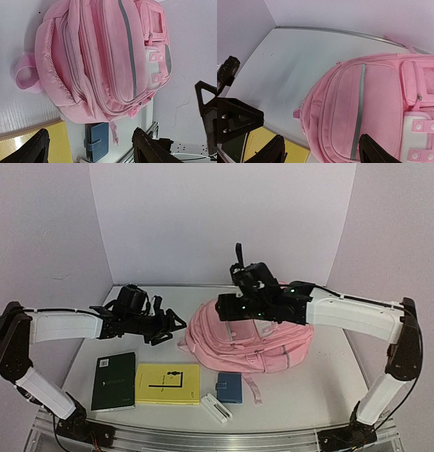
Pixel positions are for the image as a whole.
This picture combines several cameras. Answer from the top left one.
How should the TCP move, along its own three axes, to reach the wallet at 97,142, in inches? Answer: right 0.5 inches; down 7.5 inches; forward 4.5 inches
